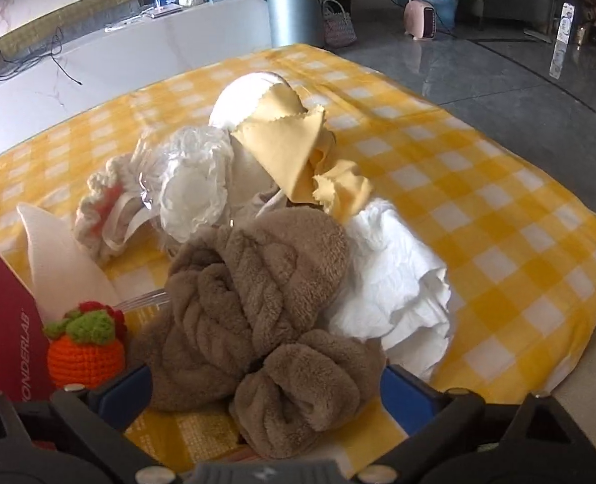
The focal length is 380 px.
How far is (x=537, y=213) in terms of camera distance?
30.4cm

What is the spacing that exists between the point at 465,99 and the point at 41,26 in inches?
74.45

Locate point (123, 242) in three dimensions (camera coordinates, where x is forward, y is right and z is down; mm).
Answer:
(248, -123, -1)

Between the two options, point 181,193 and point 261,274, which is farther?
point 181,193

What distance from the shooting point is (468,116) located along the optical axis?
1251mm

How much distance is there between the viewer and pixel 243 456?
0.559 ft

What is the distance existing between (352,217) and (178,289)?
0.332ft

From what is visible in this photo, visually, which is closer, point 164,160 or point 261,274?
point 261,274

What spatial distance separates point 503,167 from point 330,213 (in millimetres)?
250

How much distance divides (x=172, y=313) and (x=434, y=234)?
0.204 m

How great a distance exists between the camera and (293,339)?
0.178 metres

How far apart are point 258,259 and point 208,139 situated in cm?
13.1

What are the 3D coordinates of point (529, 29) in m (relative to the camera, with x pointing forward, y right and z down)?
(2.446, 2.033, -1.893)

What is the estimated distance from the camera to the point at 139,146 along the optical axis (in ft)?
0.870

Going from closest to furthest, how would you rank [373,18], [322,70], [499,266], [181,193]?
[181,193] → [499,266] → [322,70] → [373,18]

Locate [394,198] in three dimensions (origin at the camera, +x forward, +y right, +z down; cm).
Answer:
(31.6, 8.3, -3.8)

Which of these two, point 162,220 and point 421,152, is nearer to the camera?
point 162,220

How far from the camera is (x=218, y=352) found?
6.83 inches

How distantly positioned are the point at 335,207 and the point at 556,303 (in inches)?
7.54

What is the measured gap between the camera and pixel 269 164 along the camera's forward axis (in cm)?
23.4

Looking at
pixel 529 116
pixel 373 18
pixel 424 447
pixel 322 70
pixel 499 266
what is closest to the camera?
pixel 424 447

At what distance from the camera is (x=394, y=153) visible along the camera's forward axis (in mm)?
361

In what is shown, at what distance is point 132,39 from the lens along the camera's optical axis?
134.2 cm
